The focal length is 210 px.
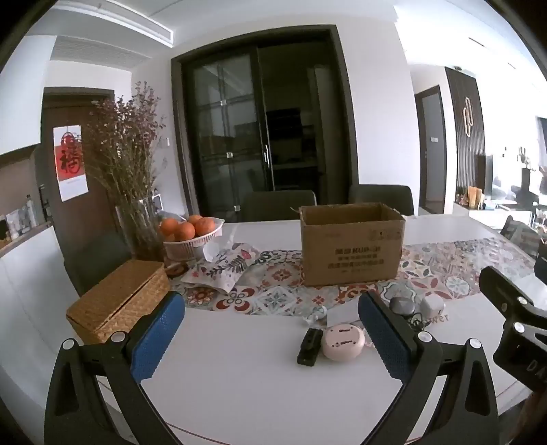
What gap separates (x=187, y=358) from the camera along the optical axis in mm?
306

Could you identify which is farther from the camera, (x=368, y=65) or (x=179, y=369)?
(x=368, y=65)

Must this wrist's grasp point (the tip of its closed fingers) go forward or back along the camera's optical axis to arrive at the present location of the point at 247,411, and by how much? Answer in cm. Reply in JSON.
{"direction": "forward", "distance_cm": 8.2}

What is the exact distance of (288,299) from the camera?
0.44 meters

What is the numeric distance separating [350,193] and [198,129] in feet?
4.99

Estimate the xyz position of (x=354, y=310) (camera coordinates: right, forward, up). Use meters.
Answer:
(0.146, 0.331, -0.136)

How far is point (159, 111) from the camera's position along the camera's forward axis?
1611 millimetres

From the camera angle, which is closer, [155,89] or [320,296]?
[320,296]

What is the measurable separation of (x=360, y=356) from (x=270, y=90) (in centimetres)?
198.5

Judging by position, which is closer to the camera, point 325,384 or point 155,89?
point 325,384

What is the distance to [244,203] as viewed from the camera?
1.04 m

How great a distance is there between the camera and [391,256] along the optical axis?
1.383ft

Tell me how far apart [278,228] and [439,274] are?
2.013ft

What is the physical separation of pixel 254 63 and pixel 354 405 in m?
2.14

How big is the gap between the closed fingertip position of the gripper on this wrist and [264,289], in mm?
369

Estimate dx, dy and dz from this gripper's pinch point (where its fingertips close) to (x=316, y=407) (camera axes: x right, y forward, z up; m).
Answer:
(0.061, 0.077, -0.202)

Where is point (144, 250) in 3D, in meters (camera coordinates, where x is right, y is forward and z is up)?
(-0.364, 0.523, -0.049)

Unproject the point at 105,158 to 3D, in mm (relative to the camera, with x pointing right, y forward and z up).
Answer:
(-414, 380, 186)

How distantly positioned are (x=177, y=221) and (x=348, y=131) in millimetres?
1433

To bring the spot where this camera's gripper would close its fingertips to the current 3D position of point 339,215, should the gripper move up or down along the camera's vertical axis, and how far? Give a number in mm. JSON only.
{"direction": "up", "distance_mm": 80}

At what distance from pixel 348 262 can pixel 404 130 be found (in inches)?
62.78

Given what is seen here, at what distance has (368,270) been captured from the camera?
0.44 metres

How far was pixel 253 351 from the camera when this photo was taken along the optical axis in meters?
0.32

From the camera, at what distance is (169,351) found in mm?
316

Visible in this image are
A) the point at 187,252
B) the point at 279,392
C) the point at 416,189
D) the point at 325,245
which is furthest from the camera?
the point at 416,189

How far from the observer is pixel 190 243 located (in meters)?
0.64

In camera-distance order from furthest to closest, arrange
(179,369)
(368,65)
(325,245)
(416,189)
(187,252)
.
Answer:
1. (416,189)
2. (368,65)
3. (187,252)
4. (325,245)
5. (179,369)
